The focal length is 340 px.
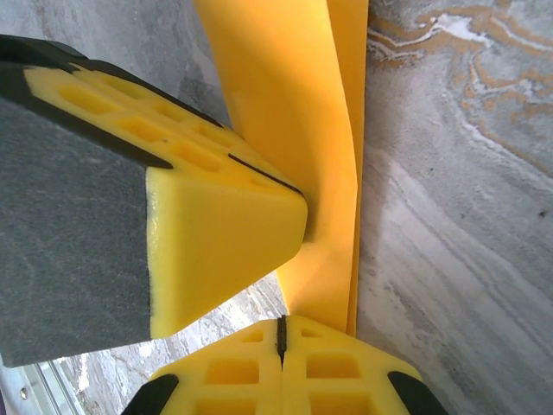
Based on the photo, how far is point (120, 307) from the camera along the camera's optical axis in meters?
0.061

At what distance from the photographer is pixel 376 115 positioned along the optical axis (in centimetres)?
7.7

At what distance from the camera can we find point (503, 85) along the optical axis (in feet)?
0.202

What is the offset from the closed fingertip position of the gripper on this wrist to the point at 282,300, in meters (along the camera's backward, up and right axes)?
(-0.007, 0.008, 0.000)

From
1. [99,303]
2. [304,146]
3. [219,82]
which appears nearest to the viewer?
[99,303]

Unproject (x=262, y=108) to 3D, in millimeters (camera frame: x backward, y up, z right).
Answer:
(-96, 28, -4)

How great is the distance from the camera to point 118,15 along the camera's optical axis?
5.52 inches

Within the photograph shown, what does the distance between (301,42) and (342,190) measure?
0.038 metres

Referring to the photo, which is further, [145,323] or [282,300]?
[282,300]

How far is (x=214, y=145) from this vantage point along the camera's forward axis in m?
0.079

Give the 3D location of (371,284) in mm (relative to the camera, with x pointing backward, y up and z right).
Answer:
(-82, -19, 23)

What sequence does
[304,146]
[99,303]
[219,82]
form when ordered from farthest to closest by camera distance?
[219,82], [304,146], [99,303]

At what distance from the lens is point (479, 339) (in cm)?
6.8

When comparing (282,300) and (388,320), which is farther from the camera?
(282,300)

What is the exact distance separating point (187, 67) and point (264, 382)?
10.2 centimetres

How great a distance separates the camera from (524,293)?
0.063m

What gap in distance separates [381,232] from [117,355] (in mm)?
160

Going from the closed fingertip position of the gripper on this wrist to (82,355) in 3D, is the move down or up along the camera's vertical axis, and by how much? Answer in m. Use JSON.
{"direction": "down", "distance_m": 0.056}

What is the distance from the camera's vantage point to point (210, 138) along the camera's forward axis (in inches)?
3.37

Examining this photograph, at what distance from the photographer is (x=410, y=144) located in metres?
0.073

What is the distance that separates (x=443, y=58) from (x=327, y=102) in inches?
1.02

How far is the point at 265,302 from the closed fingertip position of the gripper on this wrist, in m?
0.014

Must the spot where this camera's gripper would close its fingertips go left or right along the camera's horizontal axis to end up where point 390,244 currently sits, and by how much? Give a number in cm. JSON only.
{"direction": "right", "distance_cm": 2.5}

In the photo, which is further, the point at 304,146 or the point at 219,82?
the point at 219,82

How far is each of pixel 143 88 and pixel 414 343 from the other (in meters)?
0.095

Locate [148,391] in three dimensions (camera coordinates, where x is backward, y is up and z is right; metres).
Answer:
(-0.059, -0.032, -0.023)

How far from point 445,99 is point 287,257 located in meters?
0.048
